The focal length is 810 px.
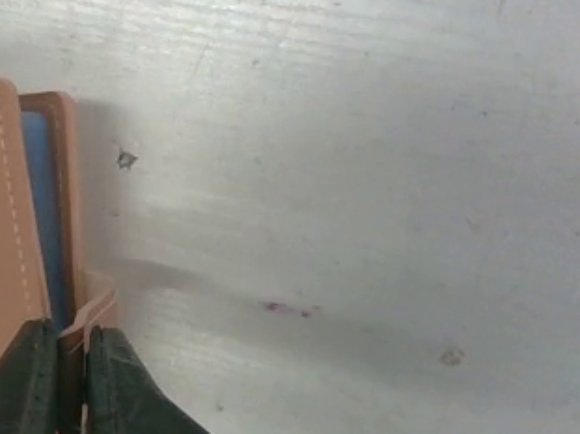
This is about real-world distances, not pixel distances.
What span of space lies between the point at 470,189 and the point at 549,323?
0.037m

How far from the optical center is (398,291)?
211mm

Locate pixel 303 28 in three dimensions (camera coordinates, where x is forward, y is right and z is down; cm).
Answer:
(20.1, 0.2, -4.5)

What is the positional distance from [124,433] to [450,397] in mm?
140

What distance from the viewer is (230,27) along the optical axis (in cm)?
20.1

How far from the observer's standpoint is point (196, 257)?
21.1 centimetres

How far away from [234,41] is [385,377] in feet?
0.302

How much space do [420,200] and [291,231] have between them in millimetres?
31

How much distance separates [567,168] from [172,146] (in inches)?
3.60

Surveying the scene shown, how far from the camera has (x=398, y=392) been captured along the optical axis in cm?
21.6

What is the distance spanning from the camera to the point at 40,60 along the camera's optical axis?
20.4 cm

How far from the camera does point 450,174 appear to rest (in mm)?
206

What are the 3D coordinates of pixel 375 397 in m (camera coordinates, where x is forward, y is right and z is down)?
(0.216, 0.021, 0.046)

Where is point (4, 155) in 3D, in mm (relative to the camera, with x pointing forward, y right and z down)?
(158, -58, -13)

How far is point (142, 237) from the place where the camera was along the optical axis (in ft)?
0.691

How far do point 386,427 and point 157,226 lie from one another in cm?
7.8

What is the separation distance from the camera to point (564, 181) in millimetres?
205

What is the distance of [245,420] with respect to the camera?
21.8 centimetres
